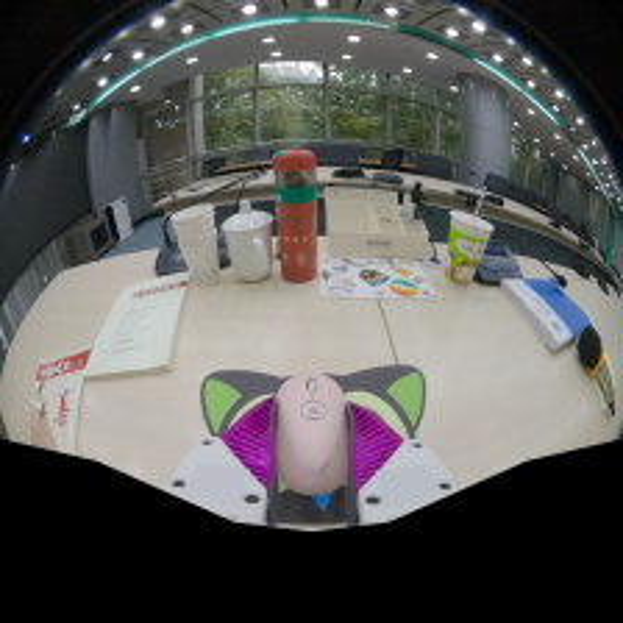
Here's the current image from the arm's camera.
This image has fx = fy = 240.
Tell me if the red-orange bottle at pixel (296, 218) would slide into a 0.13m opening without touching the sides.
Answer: Yes
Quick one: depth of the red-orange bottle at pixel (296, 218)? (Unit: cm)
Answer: About 34.9cm
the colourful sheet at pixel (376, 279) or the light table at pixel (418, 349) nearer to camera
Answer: The light table
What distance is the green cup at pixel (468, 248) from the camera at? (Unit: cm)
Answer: About 34.9cm
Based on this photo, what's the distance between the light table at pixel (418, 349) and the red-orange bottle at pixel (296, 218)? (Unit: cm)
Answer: About 25.6cm
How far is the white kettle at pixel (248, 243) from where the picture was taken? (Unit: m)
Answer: About 0.367m
